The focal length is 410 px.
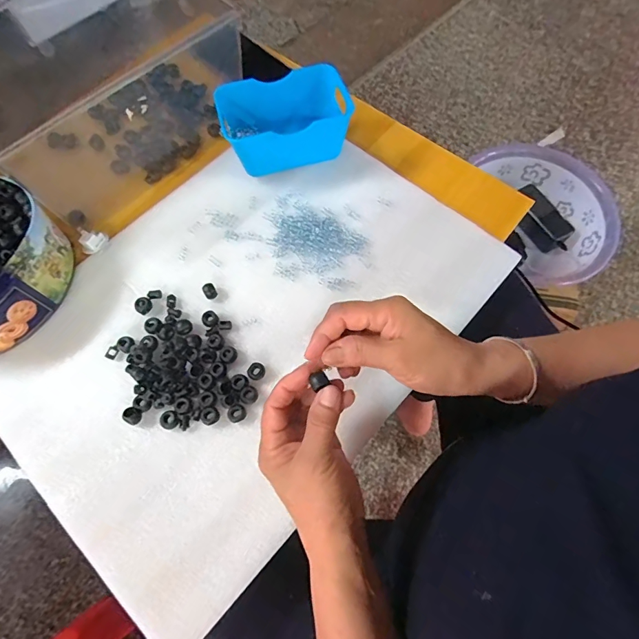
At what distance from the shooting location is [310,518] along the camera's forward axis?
0.939 ft

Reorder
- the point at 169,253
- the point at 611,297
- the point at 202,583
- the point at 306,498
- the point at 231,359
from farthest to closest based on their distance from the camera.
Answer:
the point at 611,297 → the point at 169,253 → the point at 231,359 → the point at 202,583 → the point at 306,498

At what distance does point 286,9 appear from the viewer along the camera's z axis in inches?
54.97

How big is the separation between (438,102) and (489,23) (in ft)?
1.505

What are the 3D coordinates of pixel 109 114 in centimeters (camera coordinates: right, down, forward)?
(-29.1, -28.4, 56.3)

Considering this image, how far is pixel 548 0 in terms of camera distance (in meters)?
1.423

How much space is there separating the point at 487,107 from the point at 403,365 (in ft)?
4.101

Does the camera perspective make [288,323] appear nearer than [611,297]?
Yes

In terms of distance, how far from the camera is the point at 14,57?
50.29 inches

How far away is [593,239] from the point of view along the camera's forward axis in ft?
2.479

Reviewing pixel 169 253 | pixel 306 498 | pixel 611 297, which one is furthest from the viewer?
pixel 611 297

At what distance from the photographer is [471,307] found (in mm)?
451

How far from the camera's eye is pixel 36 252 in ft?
1.361

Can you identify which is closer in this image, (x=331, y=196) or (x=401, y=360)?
(x=401, y=360)

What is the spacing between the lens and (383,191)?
1.662 feet

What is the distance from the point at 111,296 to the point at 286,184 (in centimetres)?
24.5

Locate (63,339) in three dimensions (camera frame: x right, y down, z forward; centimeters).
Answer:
(-27.5, 2.2, 43.5)

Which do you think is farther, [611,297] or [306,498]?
[611,297]

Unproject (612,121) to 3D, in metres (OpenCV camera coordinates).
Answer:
(0.877, -0.593, 1.217)

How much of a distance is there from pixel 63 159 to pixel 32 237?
18.7 cm

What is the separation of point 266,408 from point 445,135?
115.5 centimetres

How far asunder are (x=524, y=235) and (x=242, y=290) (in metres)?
0.621

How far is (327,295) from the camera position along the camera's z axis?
0.454m
